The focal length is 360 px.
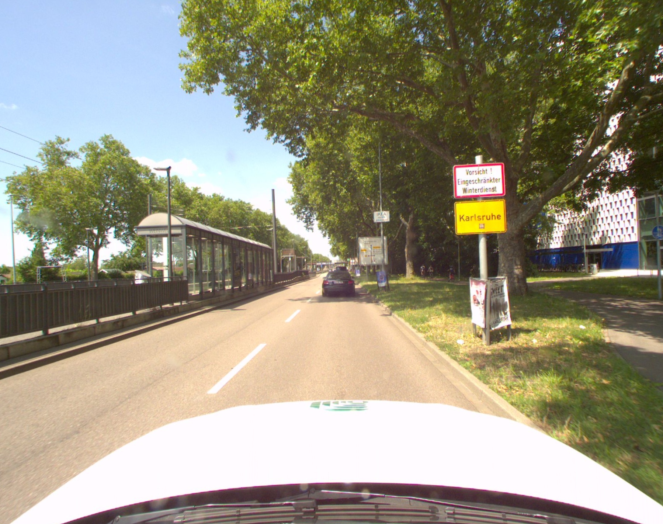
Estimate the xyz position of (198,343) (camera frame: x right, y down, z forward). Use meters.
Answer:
(-2.89, 1.75, 7.79)

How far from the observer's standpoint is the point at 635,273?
1299 inches

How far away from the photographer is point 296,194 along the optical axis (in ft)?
156

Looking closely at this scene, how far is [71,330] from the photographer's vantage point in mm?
7449

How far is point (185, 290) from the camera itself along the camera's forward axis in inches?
502

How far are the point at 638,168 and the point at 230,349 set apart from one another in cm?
2418

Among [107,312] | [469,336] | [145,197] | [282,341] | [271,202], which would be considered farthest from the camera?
[145,197]

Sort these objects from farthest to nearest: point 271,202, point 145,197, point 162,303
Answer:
point 145,197, point 271,202, point 162,303

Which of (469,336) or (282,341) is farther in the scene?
(282,341)

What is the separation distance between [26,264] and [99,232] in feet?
28.9

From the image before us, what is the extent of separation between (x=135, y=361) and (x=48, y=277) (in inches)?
1912

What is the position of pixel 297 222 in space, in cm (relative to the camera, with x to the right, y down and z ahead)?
(-492, -550, 5090)

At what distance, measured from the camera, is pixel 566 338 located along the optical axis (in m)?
6.99

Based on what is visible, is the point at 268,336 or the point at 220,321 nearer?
the point at 268,336

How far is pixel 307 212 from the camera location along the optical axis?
4788 centimetres

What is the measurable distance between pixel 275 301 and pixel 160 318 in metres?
7.96

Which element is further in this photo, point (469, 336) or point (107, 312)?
point (107, 312)

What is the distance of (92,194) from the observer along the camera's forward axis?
42.0 m

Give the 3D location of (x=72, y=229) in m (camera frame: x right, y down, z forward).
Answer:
(-30.04, -3.70, 41.80)

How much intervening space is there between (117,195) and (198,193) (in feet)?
61.0

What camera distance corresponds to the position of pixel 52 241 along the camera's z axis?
41835 mm

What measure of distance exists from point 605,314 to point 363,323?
7406mm

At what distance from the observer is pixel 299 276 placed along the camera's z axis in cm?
4608
